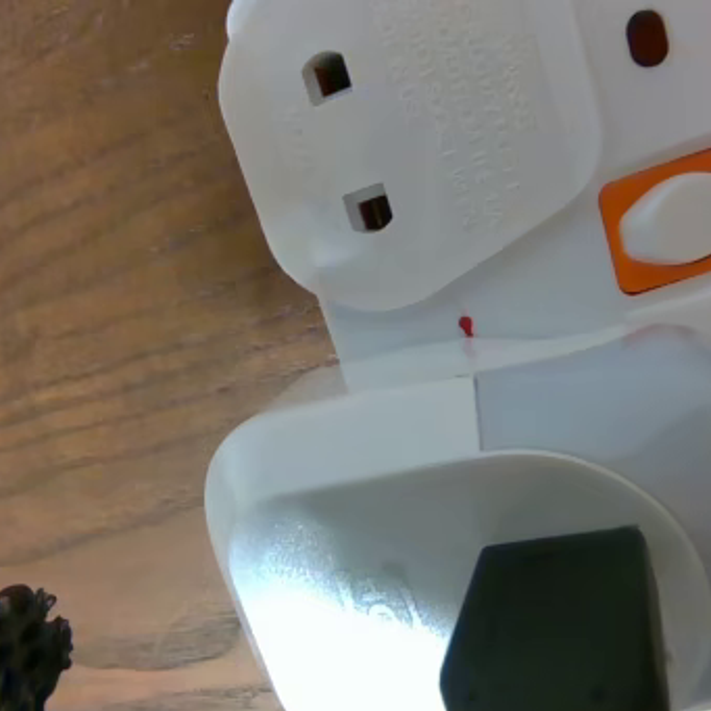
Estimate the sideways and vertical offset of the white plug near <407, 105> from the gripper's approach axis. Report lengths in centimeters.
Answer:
It's 0.6 centimeters to the right and 6.6 centimeters up.
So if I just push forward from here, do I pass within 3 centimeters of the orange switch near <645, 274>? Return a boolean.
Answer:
false
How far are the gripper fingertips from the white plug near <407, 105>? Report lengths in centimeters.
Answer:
It's 7.1 centimeters.
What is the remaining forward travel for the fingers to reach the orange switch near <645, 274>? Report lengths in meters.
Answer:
Roughly 0.017 meters.
